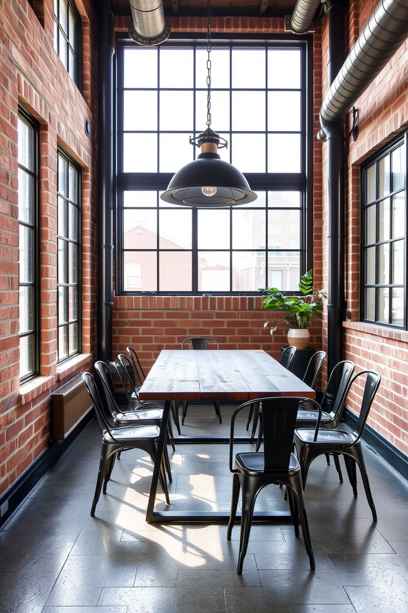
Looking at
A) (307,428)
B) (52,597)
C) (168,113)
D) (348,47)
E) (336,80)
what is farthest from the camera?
(168,113)

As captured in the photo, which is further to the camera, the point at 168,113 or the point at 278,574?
the point at 168,113

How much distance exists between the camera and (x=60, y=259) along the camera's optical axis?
14.1 feet

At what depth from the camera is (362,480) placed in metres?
3.24

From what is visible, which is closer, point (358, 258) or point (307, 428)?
point (307, 428)

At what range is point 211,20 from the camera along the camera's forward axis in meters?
5.61

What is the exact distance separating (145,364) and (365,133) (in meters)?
3.42

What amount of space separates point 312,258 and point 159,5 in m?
3.15

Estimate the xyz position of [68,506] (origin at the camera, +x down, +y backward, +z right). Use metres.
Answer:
(1.25, -2.96, -0.84)

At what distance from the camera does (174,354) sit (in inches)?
177

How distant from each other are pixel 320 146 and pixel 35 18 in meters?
3.55

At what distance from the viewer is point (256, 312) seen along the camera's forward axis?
18.5 feet

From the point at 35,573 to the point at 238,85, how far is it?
550cm

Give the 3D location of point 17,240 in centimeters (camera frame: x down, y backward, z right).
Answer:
(-41, -292, -114)

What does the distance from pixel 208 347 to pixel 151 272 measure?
116 centimetres

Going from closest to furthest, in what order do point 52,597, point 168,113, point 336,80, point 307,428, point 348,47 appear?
point 52,597
point 307,428
point 336,80
point 348,47
point 168,113

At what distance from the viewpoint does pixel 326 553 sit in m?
2.43

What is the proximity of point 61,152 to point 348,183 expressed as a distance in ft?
9.41

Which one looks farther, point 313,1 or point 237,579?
point 313,1

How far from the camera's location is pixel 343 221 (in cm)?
500

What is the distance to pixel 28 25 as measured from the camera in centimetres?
312

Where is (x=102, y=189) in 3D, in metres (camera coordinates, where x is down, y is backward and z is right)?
(-1.32, -5.35, -1.15)

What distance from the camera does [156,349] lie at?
5.66m
